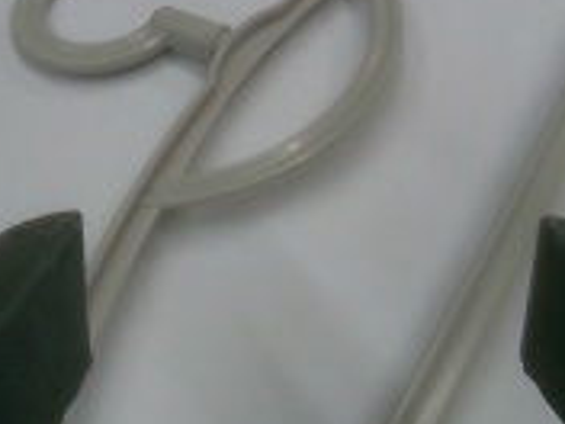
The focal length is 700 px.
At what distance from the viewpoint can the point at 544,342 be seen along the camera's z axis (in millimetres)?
97

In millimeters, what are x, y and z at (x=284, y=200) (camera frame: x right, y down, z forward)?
(0, -3, 197)

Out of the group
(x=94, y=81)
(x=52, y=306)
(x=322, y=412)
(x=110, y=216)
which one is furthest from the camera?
(x=94, y=81)

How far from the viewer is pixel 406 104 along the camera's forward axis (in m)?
0.21

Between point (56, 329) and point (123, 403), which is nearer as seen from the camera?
point (56, 329)

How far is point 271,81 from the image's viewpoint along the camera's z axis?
0.22m

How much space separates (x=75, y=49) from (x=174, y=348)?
4.27 inches

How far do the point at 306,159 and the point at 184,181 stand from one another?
0.03 metres

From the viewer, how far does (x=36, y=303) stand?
3.07 inches

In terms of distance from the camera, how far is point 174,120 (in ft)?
0.70

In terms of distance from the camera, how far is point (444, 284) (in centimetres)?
18.3

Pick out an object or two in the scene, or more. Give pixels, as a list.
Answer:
- desk hanger [319,97]

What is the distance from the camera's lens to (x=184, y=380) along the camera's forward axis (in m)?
0.17

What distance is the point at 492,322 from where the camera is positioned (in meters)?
0.18

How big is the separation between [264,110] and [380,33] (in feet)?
0.14

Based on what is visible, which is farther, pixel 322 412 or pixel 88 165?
pixel 88 165

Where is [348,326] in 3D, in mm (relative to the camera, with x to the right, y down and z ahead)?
(16, 29, 177)

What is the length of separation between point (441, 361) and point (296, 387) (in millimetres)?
35
